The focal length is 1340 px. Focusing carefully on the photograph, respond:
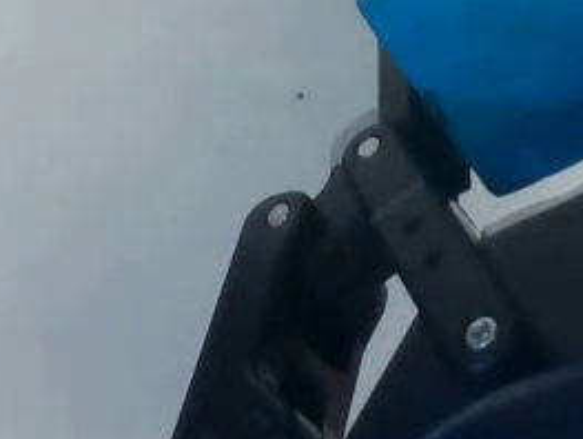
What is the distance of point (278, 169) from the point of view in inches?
17.81

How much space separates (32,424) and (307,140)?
0.184 m

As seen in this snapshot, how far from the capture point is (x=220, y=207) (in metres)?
0.466

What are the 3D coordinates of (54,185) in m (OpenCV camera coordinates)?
(-0.082, -0.012, 0.473)

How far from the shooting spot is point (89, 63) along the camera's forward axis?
17.36 inches

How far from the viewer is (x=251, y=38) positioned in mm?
424

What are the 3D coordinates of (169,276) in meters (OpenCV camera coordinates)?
(-0.044, 0.020, 0.489)

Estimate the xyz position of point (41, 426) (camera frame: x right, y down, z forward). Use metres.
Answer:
(-0.099, 0.082, 0.548)

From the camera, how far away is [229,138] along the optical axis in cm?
44.8

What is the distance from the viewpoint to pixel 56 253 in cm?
49.2

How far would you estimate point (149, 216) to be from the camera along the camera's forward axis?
47.4 centimetres

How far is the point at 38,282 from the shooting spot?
1.647ft

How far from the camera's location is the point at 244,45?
1.397ft
